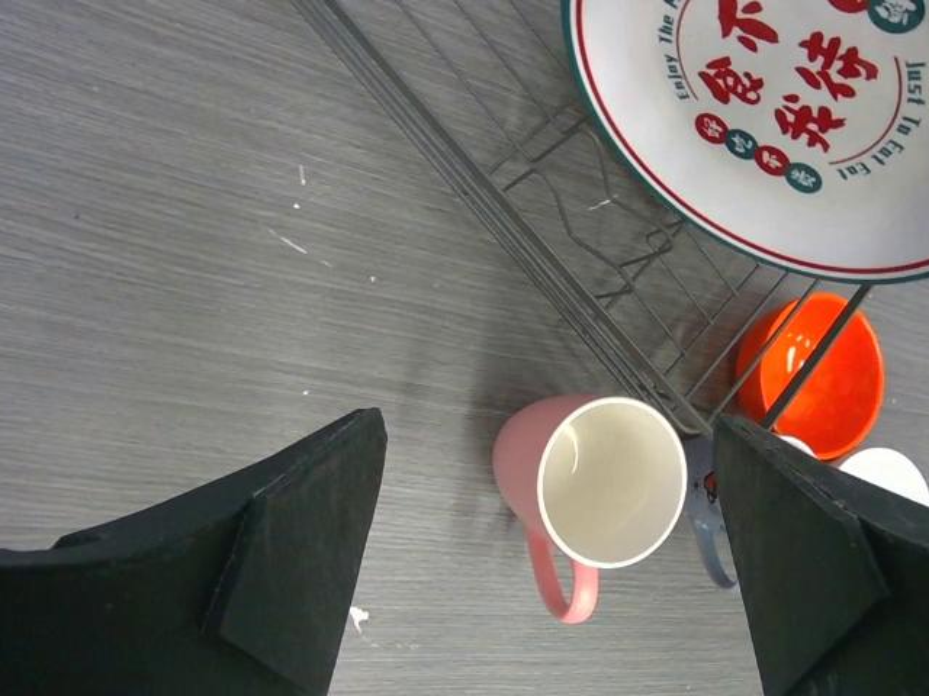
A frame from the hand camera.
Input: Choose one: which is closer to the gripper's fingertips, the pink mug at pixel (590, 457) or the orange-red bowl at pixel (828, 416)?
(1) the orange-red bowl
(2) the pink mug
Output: 2
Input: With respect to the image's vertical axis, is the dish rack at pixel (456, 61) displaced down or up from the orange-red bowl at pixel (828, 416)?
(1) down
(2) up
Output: 2
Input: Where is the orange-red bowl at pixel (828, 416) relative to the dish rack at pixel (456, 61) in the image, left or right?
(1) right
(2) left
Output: 1
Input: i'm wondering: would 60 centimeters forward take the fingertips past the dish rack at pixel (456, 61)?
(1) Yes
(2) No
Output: 1
